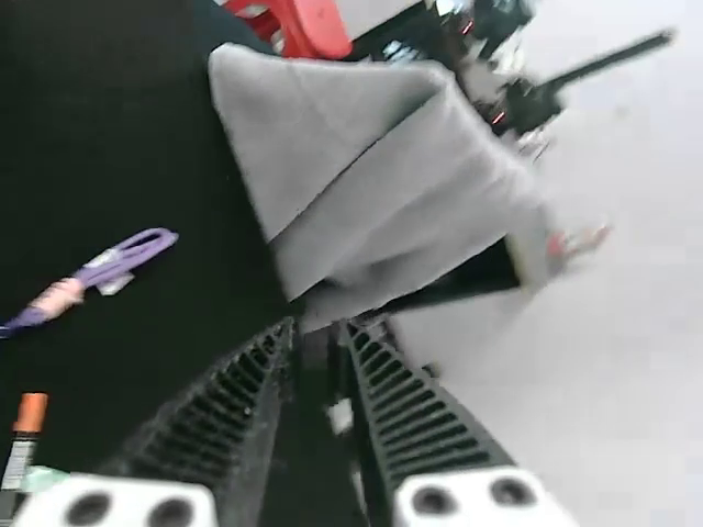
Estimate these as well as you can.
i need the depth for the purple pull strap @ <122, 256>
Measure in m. ~0.414m
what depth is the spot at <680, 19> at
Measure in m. ~1.471m
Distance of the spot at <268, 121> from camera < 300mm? no
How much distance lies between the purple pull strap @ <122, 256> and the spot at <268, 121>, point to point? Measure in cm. ~19.1cm
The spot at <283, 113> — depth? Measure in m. ~0.487m
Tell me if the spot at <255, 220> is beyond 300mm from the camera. yes
